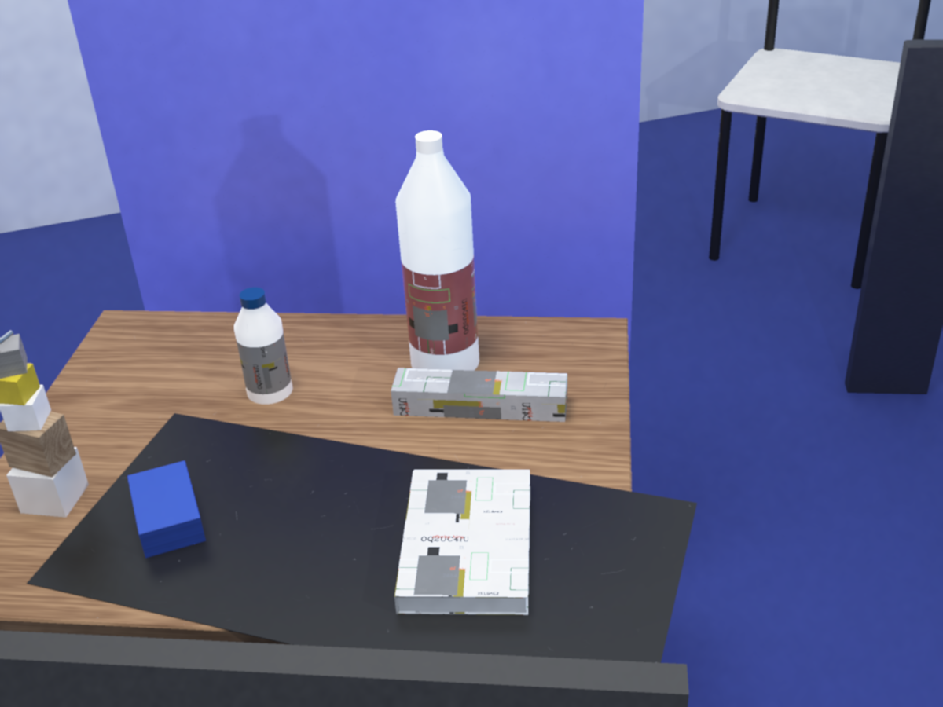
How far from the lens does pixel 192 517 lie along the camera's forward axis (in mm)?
1162

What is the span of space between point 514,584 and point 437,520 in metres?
0.122

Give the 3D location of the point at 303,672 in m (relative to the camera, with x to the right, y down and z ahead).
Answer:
(-0.091, 0.173, 0.604)

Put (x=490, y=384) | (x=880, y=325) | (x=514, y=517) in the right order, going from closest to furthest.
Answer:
(x=514, y=517) < (x=490, y=384) < (x=880, y=325)

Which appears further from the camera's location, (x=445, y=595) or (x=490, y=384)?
(x=490, y=384)

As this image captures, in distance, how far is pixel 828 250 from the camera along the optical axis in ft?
10.029

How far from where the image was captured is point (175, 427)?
53.08 inches

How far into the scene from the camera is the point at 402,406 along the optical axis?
4.393 feet

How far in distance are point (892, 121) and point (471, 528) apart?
146.3cm

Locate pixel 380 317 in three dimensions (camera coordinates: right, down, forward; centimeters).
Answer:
(-12.5, -4.9, 153.4)

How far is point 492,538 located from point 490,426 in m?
0.217

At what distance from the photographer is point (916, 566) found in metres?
2.076

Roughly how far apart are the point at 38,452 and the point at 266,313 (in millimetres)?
302

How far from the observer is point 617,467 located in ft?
4.104

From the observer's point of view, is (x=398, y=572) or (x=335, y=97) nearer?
(x=398, y=572)

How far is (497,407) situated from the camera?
1322 mm

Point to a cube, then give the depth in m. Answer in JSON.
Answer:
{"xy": [49, 489], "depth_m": 1.204}

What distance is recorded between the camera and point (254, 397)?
1.379m
